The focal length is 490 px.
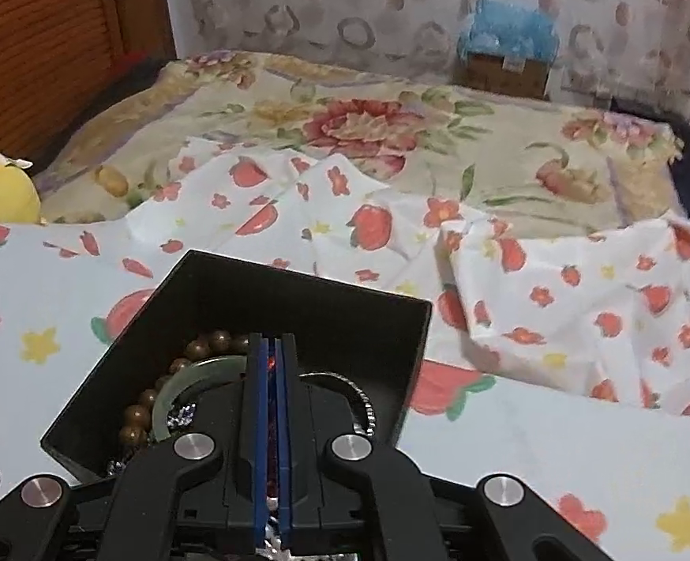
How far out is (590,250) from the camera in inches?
27.17

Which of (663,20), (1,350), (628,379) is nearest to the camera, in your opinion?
(1,350)

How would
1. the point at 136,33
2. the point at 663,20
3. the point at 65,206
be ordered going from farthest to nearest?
the point at 663,20, the point at 136,33, the point at 65,206

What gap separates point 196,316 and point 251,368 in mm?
169

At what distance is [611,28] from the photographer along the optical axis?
1479 millimetres

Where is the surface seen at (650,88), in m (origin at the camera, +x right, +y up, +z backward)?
(1.253, 0.702, -1.549)

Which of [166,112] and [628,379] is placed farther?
[166,112]

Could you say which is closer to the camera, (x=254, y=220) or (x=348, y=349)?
(x=348, y=349)

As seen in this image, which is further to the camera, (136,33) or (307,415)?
(136,33)

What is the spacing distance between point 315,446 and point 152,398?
16.5cm

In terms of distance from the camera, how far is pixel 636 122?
1.051 m

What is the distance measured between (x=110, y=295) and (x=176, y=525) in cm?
27.0

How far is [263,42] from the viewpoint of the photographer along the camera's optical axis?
1977 mm

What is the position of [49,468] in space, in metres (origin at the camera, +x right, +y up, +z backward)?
(-0.150, -0.105, -0.208)

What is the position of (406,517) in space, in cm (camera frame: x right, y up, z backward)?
(1.0, -3.6, -6.7)

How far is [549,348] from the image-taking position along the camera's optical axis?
20.60 inches

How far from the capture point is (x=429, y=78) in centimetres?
189.0

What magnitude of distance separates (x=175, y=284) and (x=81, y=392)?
0.076 m

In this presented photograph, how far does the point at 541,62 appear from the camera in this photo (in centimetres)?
151.4

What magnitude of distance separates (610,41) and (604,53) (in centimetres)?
5.7

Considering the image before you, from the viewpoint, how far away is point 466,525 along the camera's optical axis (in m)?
0.074

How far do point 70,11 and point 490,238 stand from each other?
41.17 inches

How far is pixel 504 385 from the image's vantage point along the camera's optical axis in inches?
9.79
